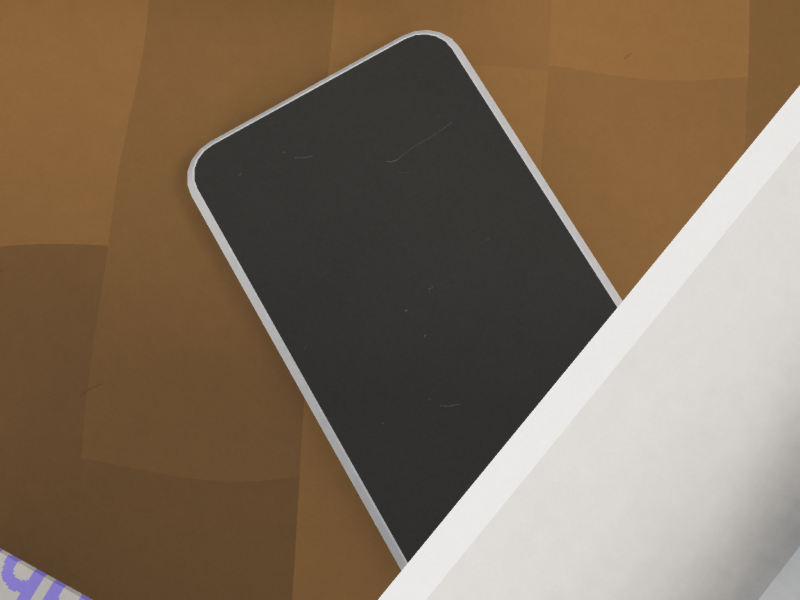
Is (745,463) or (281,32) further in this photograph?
(281,32)

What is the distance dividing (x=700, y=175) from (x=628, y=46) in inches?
1.45

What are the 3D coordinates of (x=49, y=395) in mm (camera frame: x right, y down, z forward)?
(-79, 22, 490)

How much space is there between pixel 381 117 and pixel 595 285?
2.53 inches

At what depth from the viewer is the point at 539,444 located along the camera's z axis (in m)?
0.240

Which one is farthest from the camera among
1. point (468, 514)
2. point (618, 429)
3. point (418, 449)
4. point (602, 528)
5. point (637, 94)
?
point (637, 94)

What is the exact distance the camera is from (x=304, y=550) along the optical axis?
1.537 ft

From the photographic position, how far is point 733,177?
0.248m

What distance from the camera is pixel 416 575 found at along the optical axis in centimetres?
23.6

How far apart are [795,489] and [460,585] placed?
171mm

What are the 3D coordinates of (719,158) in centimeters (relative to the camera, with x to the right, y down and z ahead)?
(7.2, -3.2, 48.9)

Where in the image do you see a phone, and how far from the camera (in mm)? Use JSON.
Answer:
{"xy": [404, 271], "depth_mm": 480}

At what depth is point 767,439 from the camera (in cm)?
34.6

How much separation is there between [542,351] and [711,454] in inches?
6.06

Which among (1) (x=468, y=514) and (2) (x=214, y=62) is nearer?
(1) (x=468, y=514)

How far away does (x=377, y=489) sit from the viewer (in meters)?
0.463

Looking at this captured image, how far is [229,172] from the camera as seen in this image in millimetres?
495

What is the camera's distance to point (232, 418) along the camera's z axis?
0.482 meters
